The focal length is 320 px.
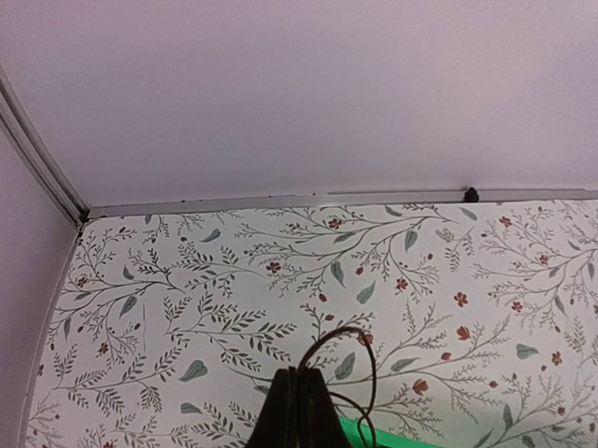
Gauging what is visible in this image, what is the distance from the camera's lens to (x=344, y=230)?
1.247 ft

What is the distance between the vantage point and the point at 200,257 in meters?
0.368

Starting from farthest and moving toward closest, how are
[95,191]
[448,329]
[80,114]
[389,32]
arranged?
[95,191] > [80,114] > [448,329] > [389,32]

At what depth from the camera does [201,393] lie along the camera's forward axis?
10.56 inches

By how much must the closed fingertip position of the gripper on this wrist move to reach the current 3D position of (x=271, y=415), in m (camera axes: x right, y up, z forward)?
(-0.006, 0.005, -0.027)

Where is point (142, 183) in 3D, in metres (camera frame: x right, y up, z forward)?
(-0.220, 0.052, 0.418)

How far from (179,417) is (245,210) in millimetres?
261

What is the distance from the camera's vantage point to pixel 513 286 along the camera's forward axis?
31.2 centimetres

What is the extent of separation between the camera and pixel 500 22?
0.769 feet

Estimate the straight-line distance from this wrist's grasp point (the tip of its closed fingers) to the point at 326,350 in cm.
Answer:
21.3

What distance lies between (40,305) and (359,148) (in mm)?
490

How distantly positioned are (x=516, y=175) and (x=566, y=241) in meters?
0.126

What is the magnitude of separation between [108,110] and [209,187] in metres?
0.173

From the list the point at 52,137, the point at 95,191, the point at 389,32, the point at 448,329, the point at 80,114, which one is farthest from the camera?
the point at 95,191

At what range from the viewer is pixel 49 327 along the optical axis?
31.2 cm

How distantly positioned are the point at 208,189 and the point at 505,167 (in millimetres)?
427

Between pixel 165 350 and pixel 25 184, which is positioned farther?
pixel 25 184

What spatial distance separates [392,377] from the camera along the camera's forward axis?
0.268 meters

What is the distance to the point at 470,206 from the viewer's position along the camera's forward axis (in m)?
0.389

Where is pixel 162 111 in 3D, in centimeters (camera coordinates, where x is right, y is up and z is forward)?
(-15.4, 12.4, 32.9)

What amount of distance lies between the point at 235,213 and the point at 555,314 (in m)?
0.424

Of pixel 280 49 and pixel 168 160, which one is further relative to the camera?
pixel 168 160

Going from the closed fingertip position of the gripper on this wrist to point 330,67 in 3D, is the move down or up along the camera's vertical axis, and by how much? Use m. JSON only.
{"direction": "up", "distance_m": 0.204}

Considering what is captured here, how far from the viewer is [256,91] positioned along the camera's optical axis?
1.034ft

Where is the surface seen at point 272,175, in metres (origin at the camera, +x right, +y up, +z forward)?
(-0.031, 0.059, 0.411)

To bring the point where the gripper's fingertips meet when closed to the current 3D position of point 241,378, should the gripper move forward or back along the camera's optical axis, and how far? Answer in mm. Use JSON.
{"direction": "forward", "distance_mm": 184}

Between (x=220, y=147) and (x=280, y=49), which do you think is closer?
(x=280, y=49)
